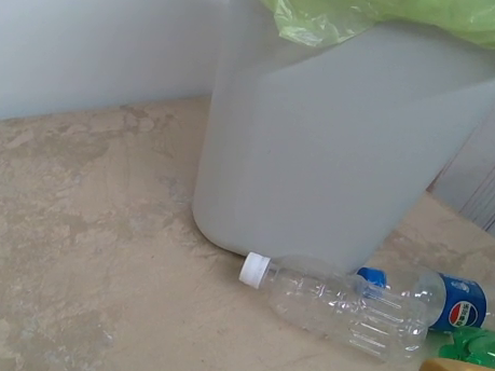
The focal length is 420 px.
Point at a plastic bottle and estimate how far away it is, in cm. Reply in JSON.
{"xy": [385, 323], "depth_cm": 35.2}
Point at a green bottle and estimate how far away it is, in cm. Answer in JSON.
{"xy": [478, 346], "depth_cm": 35.7}
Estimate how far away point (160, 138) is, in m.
0.601
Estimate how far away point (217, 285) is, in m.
0.414
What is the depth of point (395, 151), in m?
0.321
